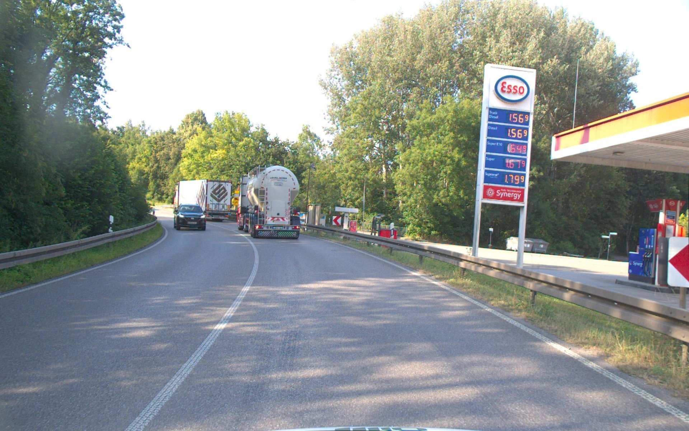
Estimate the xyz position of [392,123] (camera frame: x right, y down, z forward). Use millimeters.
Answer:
(5191, -10388, 71613)

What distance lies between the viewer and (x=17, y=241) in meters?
15.9

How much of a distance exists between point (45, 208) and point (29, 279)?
6015mm

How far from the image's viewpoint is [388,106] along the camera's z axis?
7098cm

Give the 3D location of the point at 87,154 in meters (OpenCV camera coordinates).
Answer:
(-10.62, -2.19, 23.40)

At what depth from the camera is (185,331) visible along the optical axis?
742 centimetres

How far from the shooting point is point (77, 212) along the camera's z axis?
2028 centimetres

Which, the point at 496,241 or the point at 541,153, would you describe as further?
the point at 496,241

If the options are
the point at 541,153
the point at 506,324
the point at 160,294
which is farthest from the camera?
the point at 541,153

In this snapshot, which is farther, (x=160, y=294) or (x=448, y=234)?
(x=448, y=234)

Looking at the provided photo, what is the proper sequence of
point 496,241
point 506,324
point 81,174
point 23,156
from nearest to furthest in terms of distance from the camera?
point 506,324
point 23,156
point 81,174
point 496,241

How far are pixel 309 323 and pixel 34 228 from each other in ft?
39.9

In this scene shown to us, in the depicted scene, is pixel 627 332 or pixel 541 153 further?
pixel 541 153

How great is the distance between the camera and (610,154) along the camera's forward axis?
2270 cm

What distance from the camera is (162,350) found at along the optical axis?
6421 millimetres

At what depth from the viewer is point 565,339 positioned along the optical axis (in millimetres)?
7226

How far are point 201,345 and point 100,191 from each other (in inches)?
717

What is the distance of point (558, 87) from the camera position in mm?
77905

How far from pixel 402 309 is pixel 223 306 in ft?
9.63

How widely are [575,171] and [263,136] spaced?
4046cm

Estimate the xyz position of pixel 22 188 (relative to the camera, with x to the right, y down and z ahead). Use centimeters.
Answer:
(-888, -60, 1571)

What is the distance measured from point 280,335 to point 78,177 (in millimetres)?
15701

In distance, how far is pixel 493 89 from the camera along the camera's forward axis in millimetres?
19724
